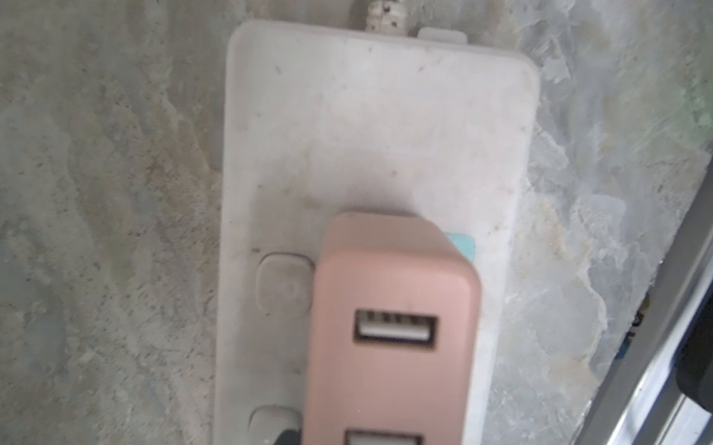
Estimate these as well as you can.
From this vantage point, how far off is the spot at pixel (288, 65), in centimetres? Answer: 9.6 centimetres
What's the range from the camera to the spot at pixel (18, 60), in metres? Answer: 0.125 metres
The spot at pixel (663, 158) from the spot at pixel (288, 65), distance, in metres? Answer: 0.125 metres
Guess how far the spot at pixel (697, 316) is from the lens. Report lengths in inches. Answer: 5.4 inches
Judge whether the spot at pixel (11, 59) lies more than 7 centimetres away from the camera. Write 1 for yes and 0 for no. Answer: 1
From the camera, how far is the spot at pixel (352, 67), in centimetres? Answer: 9.6 centimetres
